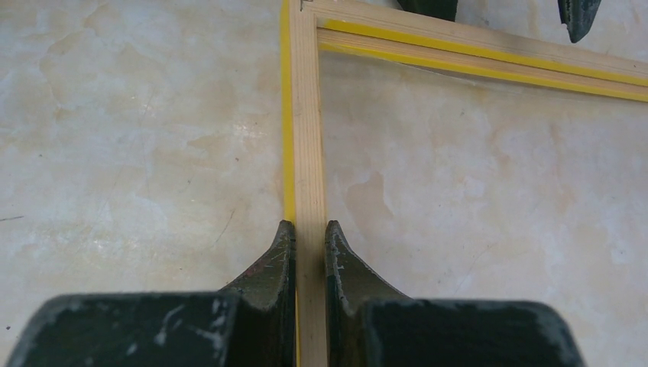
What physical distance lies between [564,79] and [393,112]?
131 millimetres

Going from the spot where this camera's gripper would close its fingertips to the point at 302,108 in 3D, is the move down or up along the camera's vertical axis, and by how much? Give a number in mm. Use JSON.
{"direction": "up", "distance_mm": 56}

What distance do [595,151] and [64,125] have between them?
1.199ft

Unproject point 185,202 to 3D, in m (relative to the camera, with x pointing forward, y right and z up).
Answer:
(0.176, -0.074, -0.009)

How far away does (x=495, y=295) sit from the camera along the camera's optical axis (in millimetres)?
211

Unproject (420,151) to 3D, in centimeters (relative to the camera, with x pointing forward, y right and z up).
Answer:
(22.0, 6.4, 2.3)

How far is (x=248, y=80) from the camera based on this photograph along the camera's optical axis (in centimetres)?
20.1

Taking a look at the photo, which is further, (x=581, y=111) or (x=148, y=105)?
(x=581, y=111)

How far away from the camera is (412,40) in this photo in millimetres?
193

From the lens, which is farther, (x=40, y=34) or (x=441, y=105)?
(x=441, y=105)

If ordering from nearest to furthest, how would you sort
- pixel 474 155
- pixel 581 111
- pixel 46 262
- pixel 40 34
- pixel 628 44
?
1. pixel 46 262
2. pixel 40 34
3. pixel 474 155
4. pixel 581 111
5. pixel 628 44

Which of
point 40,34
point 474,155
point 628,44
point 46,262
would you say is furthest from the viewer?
point 628,44

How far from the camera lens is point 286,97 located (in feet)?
0.520

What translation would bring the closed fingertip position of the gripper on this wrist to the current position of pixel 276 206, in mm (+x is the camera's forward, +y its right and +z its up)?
(39, -23, 8)

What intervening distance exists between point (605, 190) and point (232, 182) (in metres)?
0.281

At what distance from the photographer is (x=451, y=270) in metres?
0.207

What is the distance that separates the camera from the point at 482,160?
9.13 inches

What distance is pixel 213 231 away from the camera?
17.7 cm

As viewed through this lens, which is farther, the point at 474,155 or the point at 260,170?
the point at 474,155

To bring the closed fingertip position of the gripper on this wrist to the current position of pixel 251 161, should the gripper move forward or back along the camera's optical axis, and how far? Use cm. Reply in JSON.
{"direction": "forward", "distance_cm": 4.1}

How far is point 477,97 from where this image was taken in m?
0.243

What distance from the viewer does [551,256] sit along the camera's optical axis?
229mm

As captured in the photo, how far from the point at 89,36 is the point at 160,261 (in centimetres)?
13.2

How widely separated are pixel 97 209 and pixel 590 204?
328 mm

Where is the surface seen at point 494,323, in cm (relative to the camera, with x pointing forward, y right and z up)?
(3.2, 1.7, -1.3)

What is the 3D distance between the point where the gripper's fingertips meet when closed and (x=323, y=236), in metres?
0.024

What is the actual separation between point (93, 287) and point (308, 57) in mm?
152
